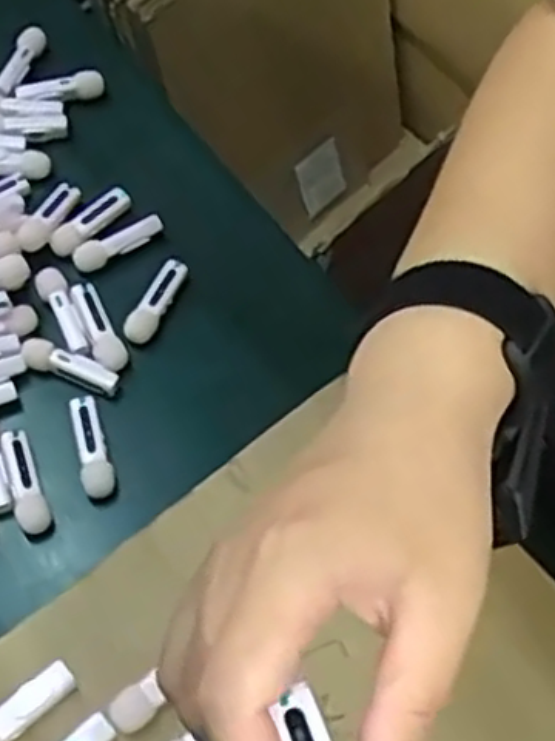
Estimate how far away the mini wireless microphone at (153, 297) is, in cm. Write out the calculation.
Opposite edges: (178, 260), (131, 343)
Actual span across the view ≈ 6.4 cm
Apparent span = sqrt((178 - 131)^2 + (343 - 260)^2) = 95 px
Focal length ≈ 960 px
Depth = focal length * actual span / apparent span = 960 * 6.4 / 95 = 64.7 cm
